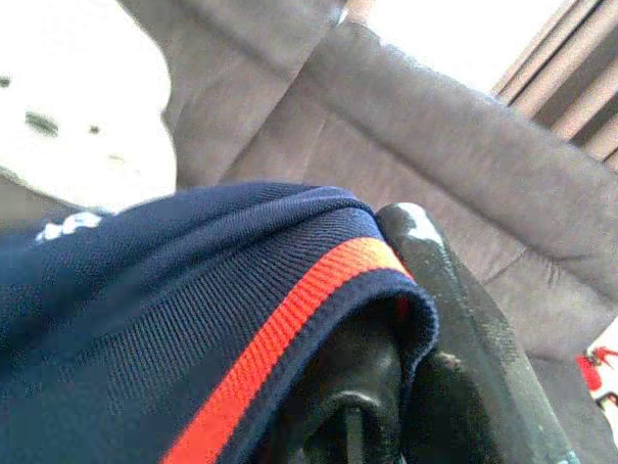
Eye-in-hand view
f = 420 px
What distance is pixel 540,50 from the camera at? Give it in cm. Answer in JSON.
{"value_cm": 100.9}
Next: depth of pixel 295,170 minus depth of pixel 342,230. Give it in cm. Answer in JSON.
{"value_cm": 80.8}
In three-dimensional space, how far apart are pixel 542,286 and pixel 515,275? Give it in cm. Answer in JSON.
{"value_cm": 6.4}
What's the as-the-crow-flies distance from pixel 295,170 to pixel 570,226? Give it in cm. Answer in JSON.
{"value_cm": 58.6}
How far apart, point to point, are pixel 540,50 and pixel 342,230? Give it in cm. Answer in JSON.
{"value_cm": 117.9}
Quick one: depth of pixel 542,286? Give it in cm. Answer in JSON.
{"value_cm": 88.4}
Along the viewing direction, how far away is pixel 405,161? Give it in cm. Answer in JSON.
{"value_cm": 88.3}
